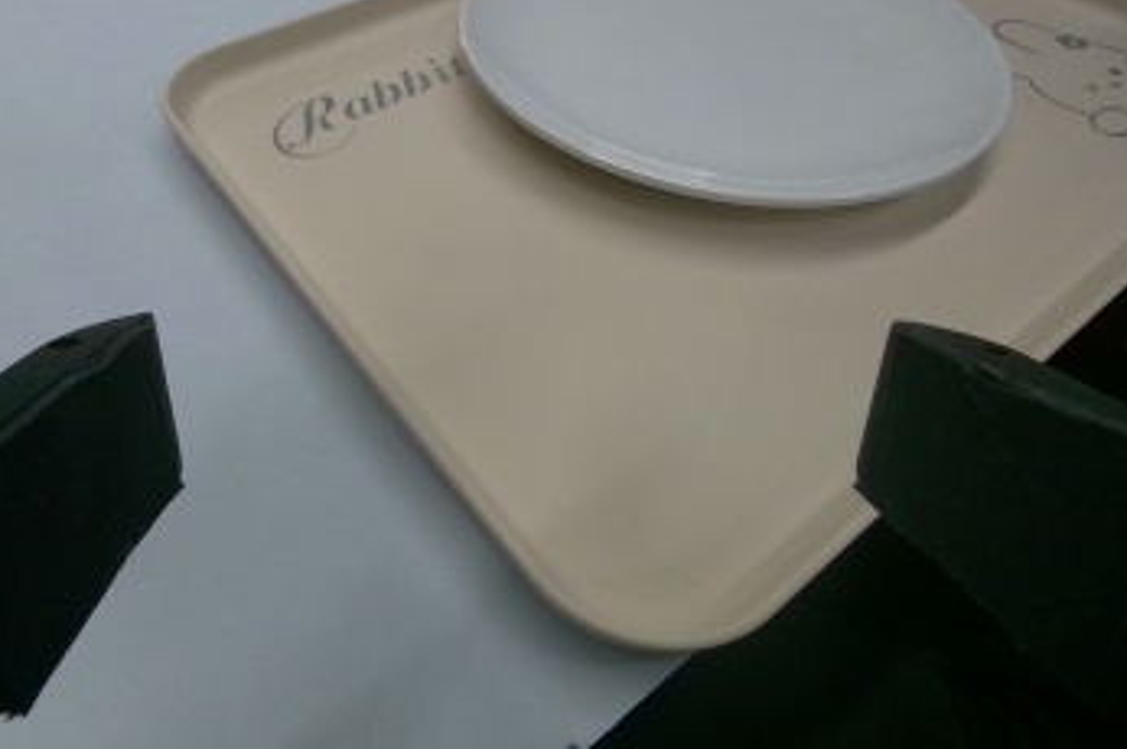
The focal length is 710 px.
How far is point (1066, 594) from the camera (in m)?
0.067
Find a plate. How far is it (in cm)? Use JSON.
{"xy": [731, 66], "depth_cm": 28.3}
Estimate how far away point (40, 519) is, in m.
0.067
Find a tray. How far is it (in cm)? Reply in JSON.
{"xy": [431, 330], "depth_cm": 20.1}
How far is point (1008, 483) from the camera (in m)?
0.073
